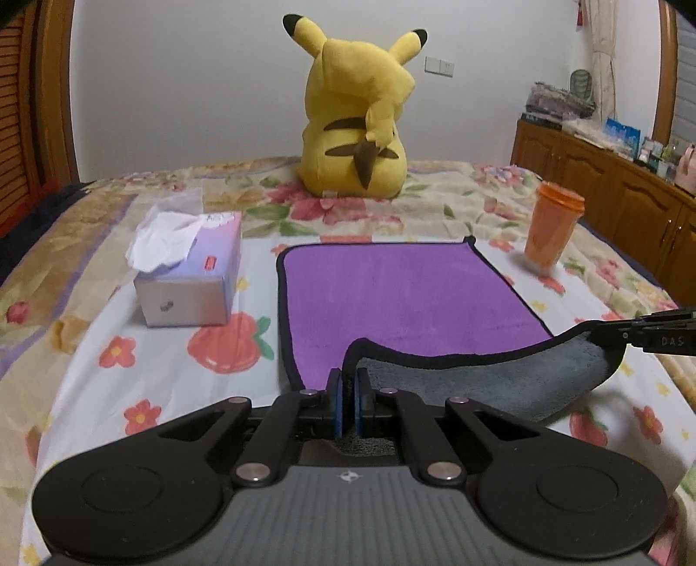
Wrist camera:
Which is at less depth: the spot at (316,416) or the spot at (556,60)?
the spot at (316,416)

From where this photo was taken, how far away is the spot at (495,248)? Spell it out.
forty-nine centimetres

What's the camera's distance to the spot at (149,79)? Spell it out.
one hundred five centimetres

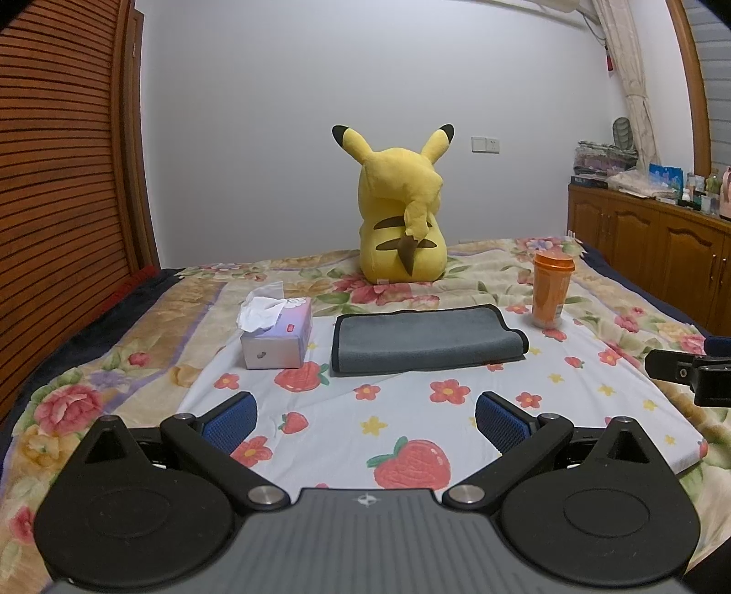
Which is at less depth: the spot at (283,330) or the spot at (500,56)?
the spot at (283,330)

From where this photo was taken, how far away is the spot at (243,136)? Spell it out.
one hundred fifty-four centimetres

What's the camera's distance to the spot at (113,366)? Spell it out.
forty-seven centimetres

